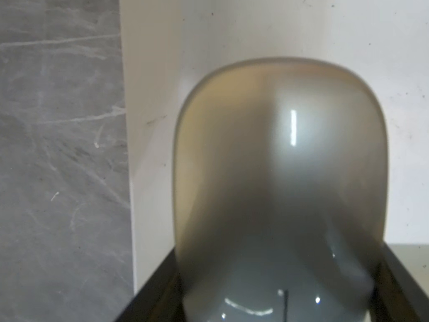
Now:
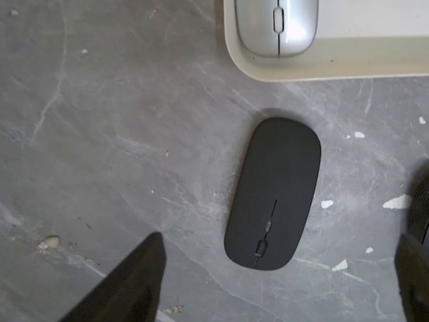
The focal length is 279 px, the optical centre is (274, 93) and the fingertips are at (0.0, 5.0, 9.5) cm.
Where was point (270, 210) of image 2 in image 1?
out of view
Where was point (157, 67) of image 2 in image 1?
[61, 252]
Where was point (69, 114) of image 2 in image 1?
out of view
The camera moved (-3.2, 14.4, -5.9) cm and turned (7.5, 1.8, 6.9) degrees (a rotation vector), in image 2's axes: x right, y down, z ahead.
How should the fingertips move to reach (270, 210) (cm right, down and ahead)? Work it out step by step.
Same point in image 1: out of view, so can't triangulate
Depth by eye ≈ 21.5 cm
Right of the camera ≈ -0.4 cm
Down from the camera ≈ 8.5 cm
From the fingertips = (right, down, depth) - fingertips = (-0.4, 8.5, 21.5) - (0.0, 5.0, 9.5) = (-0.4, 3.5, 12.0) cm
Is that point where the fingertips would close? no
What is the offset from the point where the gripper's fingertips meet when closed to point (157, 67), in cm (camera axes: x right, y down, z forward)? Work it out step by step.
Same point in image 1: (61, 252)
Lens distortion: small
Corrected for the turn = (61, 252) rotated by (-7.5, -1.8, -6.9) degrees = (50, 339)
Disparity in y = 339 - 67 = 272 px
Pixels from centre = 339 - 93 = 246 px
Depth = (focal length × move down - pixels from centre × move ahead) / disparity = (279 × 14.4 - 246 × (-5.9)) / 272 = (4017.6 - (-1451.4)) / 272 = 5469 / 272 = 20.1 cm
Right of the camera ≈ -8.5 cm
Down from the camera ≈ -1.7 cm
From the fingertips = (right, down, depth) - fingertips = (-8.5, -1.7, 20.1) - (0.0, 5.0, 9.5) = (-8.5, -6.7, 10.6) cm
Is that point where the fingertips would close? no
